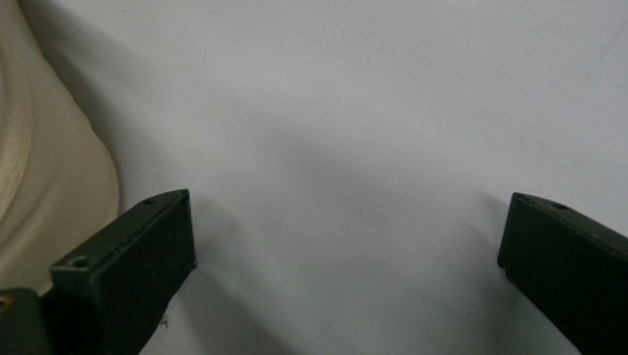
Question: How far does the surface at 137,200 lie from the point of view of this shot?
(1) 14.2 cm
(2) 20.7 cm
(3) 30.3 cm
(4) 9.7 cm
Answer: 1

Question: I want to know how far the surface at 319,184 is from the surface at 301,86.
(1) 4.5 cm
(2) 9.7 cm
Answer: 1

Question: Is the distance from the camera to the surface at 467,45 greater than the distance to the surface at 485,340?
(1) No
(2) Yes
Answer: 2

